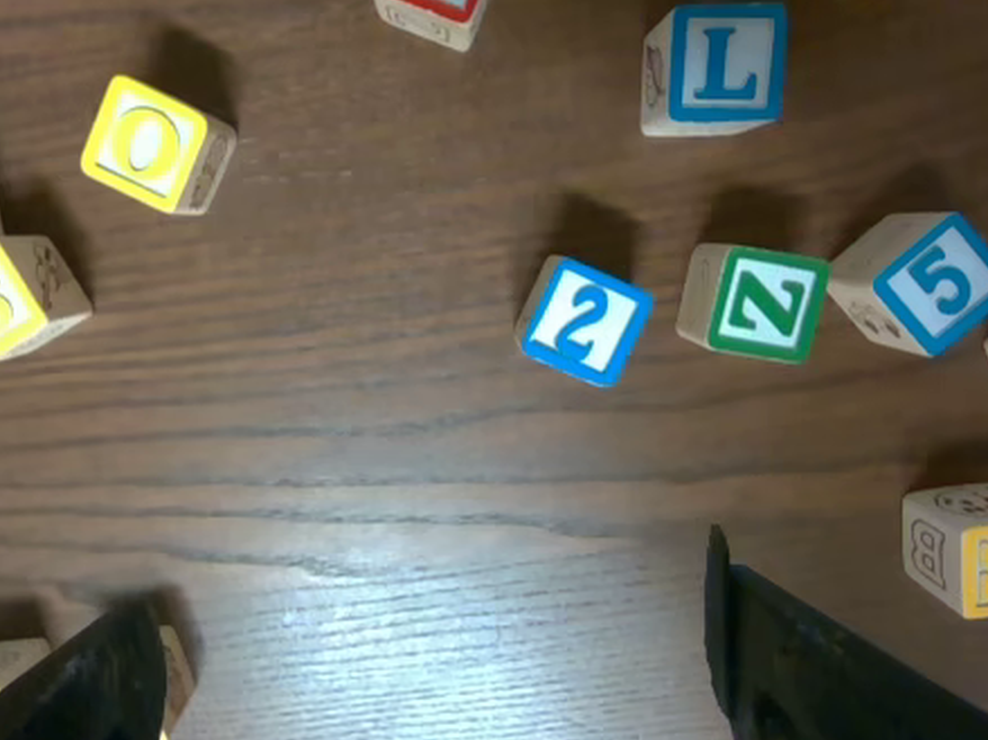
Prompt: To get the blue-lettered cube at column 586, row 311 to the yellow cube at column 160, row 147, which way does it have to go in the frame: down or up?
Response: Up.

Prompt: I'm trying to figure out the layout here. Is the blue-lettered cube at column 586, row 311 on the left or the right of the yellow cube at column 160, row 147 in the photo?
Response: Right.

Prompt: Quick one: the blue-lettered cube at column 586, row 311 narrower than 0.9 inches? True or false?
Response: False.

